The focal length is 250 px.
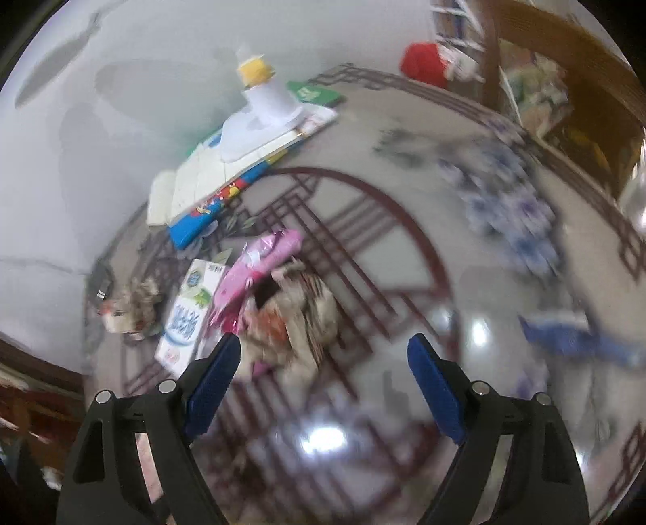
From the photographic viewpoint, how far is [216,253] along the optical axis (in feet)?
0.904

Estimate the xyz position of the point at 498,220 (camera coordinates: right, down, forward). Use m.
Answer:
(0.157, -0.046, 0.179)

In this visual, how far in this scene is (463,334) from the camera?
155mm

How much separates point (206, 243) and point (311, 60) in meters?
0.496

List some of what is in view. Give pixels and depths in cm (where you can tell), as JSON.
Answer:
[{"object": "pink foil bag", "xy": [258, 266], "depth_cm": 19.2}, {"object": "carton", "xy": [187, 318], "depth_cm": 19.6}, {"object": "wooden chair", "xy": [585, 81]}]

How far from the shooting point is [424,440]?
132 mm

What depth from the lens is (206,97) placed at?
1.268ft

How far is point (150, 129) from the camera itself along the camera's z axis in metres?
0.364

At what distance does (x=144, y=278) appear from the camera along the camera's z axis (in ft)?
1.052

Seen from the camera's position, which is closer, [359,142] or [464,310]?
[464,310]

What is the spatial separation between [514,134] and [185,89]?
579 millimetres

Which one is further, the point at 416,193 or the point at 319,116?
the point at 319,116

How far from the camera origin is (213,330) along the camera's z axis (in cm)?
18.9

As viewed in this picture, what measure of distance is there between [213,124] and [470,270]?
55.6cm

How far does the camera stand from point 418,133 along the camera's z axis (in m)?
0.255

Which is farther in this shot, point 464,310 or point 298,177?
point 298,177

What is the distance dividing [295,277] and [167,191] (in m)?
0.320

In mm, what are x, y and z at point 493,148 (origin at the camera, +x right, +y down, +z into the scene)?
(198, -145, 212)
